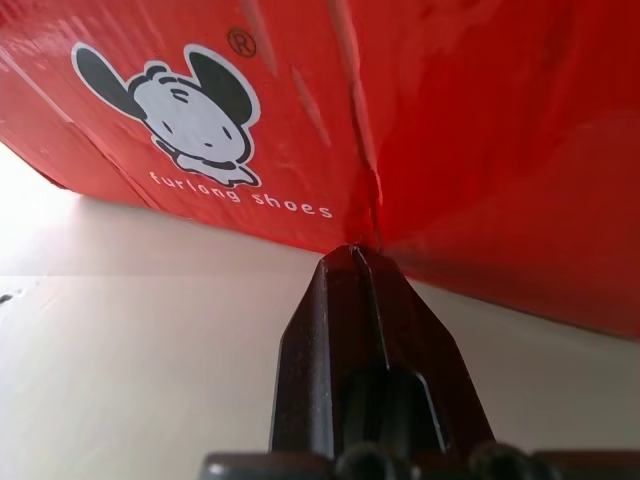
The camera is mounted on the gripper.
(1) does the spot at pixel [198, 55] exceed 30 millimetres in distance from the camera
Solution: Yes.
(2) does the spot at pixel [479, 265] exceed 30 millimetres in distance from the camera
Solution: Yes.
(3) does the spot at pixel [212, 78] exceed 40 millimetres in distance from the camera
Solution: Yes.
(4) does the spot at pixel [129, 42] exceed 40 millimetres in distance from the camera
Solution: Yes.
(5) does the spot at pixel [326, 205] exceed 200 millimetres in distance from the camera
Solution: No.
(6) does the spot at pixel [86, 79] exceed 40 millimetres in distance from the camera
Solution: Yes.
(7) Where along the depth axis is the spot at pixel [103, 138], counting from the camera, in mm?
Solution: 111 millimetres.
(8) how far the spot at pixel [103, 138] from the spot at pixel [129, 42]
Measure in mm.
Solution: 46 millimetres.
